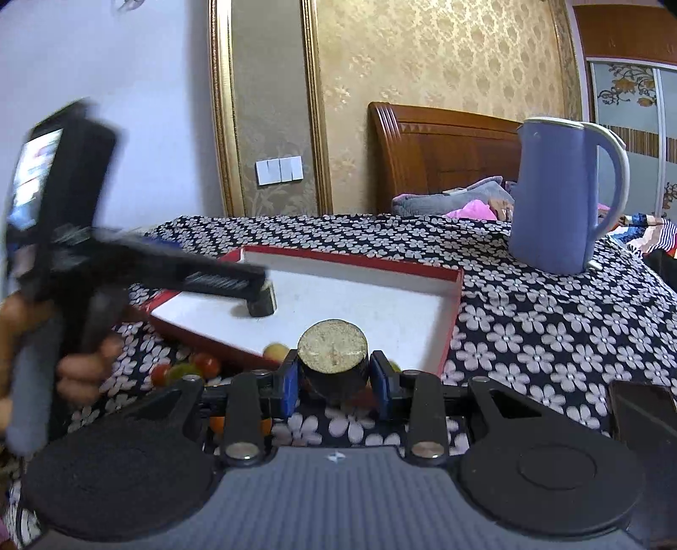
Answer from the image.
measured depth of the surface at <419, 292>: 35.6 centimetres
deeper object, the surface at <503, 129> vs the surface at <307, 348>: The surface at <503, 129>
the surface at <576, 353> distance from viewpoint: 23.1 centimetres
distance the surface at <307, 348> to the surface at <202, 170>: 113.5 centimetres
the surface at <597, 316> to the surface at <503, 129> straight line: 163.5 centimetres
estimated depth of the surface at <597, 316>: 26.5 centimetres
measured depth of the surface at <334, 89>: 110.3 centimetres
